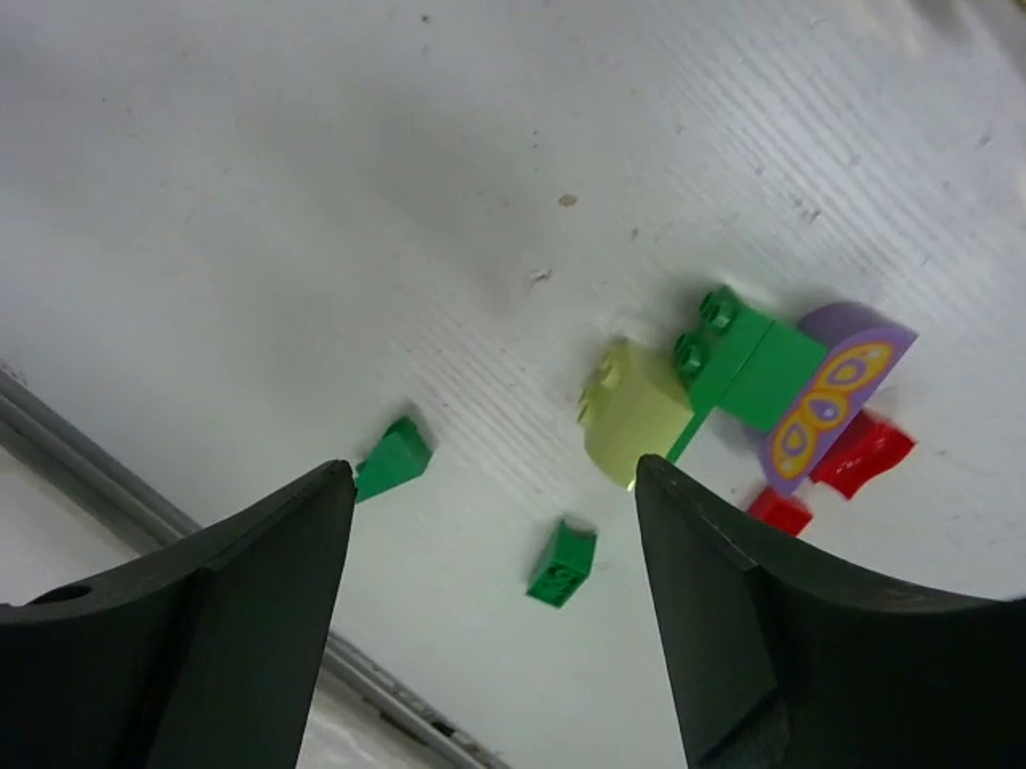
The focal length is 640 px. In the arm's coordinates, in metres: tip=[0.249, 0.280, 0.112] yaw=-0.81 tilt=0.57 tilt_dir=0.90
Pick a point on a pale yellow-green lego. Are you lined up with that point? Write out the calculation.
Pale yellow-green lego: at (635, 404)
Where the gripper would land: (524, 369)
Offset right in the image ≈ 0.036 m
Offset up in the image ≈ 0.002 m
Image right, in the arm's axes = (cos(yaw), sin(yaw)) = (cos(-0.81), sin(-0.81)) = (0.689, -0.724)
Image up, in the arm's axes = (-sin(yaw), cos(yaw)) = (0.724, 0.689)
Move = offset right × image right + offset up × image up = 0.036 × (0.689, -0.724) + 0.002 × (0.724, 0.689) = (0.026, -0.025) m
Goal = tip + move = (0.249, 0.280) + (0.026, -0.025) = (0.275, 0.255) m
Length of the move = √(0.026² + (-0.025)²) = 0.036 m
Lined up (within 0.02 m)? 0.036 ≥ 0.02, so no
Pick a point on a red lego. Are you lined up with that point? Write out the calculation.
Red lego: at (871, 447)
Where the gripper would land: (524, 369)
Offset right in the image ≈ 0.119 m
Offset up in the image ≈ -0.021 m
Image right, in the arm's axes = (cos(yaw), sin(yaw)) = (cos(-0.81), sin(-0.81)) = (0.689, -0.724)
Image up, in the arm's axes = (-sin(yaw), cos(yaw)) = (0.724, 0.689)
Move = offset right × image right + offset up × image up = 0.119 × (0.689, -0.724) + (-0.021) × (0.724, 0.689) = (0.067, -0.101) m
Goal = tip + move = (0.249, 0.280) + (0.067, -0.101) = (0.316, 0.179) m
Length of the move = √(0.067² + (-0.101)²) = 0.121 m
Lined up (within 0.02 m)? 0.121 ≥ 0.02, so no
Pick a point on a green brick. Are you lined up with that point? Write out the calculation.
Green brick: at (565, 564)
Where the gripper would land: (524, 369)
Offset right in the image ≈ 0.016 m
Offset up in the image ≈ -0.073 m
Image right, in the arm's axes = (cos(yaw), sin(yaw)) = (cos(-0.81), sin(-0.81)) = (0.689, -0.724)
Image up, in the arm's axes = (-sin(yaw), cos(yaw)) = (0.724, 0.689)
Move = offset right × image right + offset up × image up = 0.016 × (0.689, -0.724) + (-0.073) × (0.724, 0.689) = (-0.042, -0.062) m
Goal = tip + move = (0.249, 0.280) + (-0.042, -0.062) = (0.207, 0.218) m
Length of the move = √((-0.042)² + (-0.062)²) = 0.075 m
Lined up (within 0.02 m)? 0.075 ≥ 0.02, so no
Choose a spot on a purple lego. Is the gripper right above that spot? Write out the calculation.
Purple lego: at (868, 343)
Where the gripper would land: (524, 369)
Offset right in the image ≈ 0.105 m
Offset up in the image ≈ 0.019 m
Image right, in the arm's axes = (cos(yaw), sin(yaw)) = (cos(-0.81), sin(-0.81)) = (0.689, -0.724)
Image up, in the arm's axes = (-sin(yaw), cos(yaw)) = (0.724, 0.689)
Move = offset right × image right + offset up × image up = 0.105 × (0.689, -0.724) + 0.019 × (0.724, 0.689) = (0.086, -0.063) m
Goal = tip + move = (0.249, 0.280) + (0.086, -0.063) = (0.335, 0.217) m
Length of the move = √(0.086² + (-0.063)²) = 0.107 m
Lined up (within 0.02 m)? 0.107 ≥ 0.02, so no
